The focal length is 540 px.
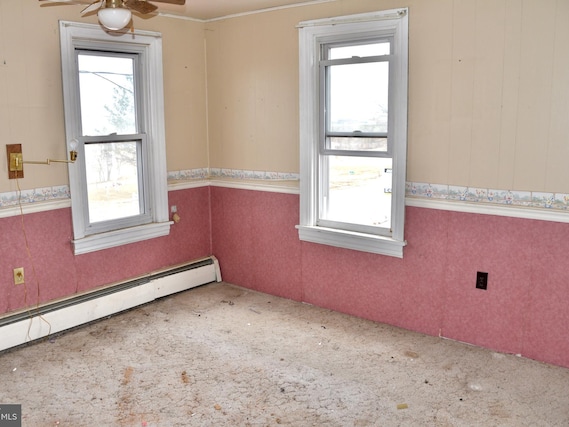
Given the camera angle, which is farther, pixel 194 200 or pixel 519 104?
pixel 194 200

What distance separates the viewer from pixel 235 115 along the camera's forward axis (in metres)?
4.78

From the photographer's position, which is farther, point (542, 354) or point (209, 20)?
point (209, 20)

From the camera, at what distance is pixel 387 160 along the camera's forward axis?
156 inches

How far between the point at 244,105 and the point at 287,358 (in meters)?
2.22

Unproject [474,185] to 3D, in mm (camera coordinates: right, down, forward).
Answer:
(1234, -182, 3563)

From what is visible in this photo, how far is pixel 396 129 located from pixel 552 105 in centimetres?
98

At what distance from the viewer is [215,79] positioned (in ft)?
16.0

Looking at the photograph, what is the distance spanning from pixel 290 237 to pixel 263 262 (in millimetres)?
403

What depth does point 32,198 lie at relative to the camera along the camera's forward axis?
375cm

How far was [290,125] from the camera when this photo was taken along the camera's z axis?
4428mm

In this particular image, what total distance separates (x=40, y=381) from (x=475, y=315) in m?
2.81

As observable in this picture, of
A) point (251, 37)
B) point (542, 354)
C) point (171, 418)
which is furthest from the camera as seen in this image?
point (251, 37)

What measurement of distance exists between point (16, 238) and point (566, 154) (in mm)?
3550

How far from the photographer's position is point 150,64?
4.39 meters

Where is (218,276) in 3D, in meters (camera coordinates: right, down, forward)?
(-0.62, 0.59, 5.12)

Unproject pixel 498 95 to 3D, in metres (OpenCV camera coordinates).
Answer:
(1.32, -0.73, 3.39)

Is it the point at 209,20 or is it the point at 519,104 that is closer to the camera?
the point at 519,104

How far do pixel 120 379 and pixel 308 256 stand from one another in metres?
1.82

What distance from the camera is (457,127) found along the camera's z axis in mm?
3578

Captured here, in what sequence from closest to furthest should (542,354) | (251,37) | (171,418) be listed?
(171,418) → (542,354) → (251,37)

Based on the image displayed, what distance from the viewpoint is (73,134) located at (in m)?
3.91

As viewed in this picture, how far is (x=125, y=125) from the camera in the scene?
437 cm
